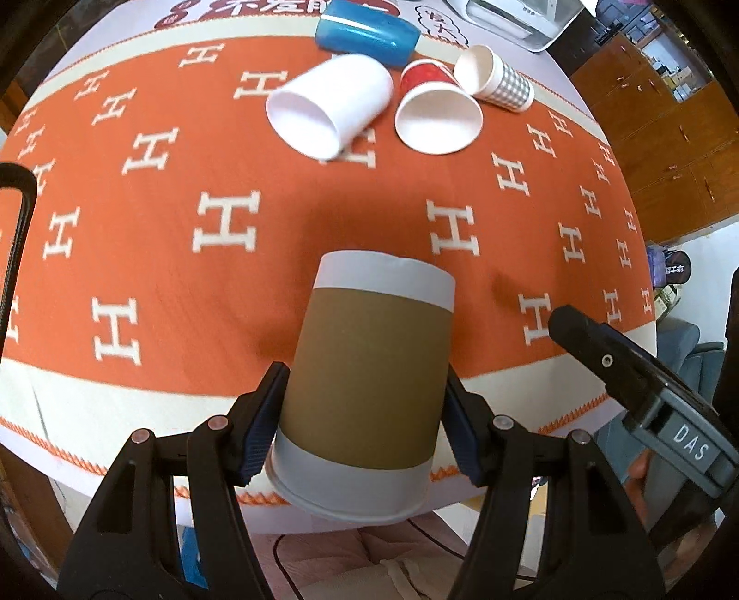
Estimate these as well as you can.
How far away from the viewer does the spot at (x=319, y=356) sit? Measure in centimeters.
The camera is 9cm from the spot at (x=319, y=356).

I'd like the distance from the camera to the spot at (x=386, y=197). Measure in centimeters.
I'd estimate 22cm.

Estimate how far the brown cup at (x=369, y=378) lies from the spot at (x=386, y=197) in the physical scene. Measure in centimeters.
Around 17cm, point to point.

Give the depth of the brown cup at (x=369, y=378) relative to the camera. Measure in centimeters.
It's roughly 8cm from the lens.

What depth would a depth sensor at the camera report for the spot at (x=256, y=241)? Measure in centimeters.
Its depth is about 19cm.

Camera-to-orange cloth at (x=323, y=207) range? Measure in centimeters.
The depth is 20cm.

